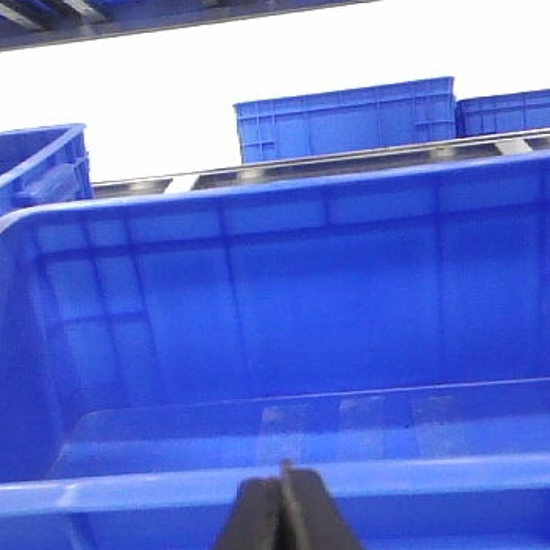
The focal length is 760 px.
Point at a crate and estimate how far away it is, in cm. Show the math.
Pixel: (404, 112)
Edge pixels: (238, 134), (454, 106)
Apparent span = sqrt((454 - 238)**2 + (134 - 106)**2) = 218 px
True span ~ 39.7 cm
Depth = focal length * true span / apparent span = 760 * 39.7 / 218 = 138.4 cm
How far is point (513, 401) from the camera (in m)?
0.50
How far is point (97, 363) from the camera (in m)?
0.55
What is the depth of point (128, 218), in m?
0.50
